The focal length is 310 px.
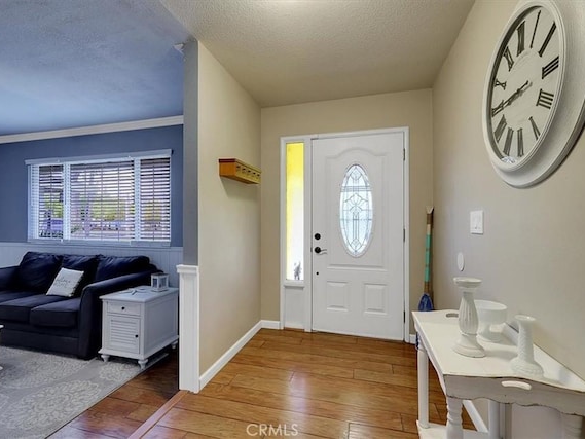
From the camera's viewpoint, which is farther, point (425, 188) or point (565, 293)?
point (425, 188)

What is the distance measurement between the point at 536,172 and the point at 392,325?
2.28 meters

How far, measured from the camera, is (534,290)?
1199 millimetres

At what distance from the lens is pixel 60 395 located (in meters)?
2.15

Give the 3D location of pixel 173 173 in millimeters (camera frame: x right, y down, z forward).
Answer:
(-1469, -570, 3739)

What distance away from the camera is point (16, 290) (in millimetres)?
3643

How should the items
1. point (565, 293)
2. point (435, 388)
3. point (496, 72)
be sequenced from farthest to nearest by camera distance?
point (435, 388), point (496, 72), point (565, 293)

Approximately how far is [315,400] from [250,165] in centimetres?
204

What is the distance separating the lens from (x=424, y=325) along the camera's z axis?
1.47 metres

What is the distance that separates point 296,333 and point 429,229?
1.68m

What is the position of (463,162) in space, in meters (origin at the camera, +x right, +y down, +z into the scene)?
(1.11, -0.37, 2.03)

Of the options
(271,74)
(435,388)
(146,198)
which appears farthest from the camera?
(146,198)

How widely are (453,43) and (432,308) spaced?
2073 mm

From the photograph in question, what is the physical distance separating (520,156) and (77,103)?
3.93 metres

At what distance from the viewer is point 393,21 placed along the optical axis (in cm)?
197

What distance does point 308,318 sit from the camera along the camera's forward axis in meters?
3.26

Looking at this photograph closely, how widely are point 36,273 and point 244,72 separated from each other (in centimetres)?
349

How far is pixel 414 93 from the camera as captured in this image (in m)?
3.02

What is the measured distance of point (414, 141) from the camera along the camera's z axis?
3018mm

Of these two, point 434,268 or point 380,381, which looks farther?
point 434,268

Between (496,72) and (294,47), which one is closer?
(496,72)

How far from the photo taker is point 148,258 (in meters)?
3.68

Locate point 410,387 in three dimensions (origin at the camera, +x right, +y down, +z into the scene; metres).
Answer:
(0.84, 1.19, 2.19)
